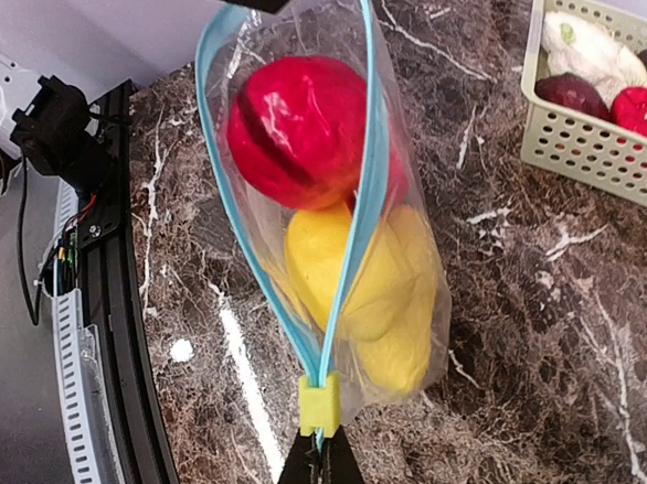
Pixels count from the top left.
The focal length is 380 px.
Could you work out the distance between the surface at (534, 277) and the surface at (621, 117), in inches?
Approx. 5.9 inches.
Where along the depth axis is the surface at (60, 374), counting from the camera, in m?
Approx. 0.312 metres.
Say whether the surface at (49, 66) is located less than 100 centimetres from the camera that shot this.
Yes.
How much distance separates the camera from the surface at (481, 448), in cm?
Approx. 21.7 centimetres.
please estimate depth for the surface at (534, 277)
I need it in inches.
Approx. 10.3 inches.
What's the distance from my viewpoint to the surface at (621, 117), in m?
Approx. 0.225 metres.
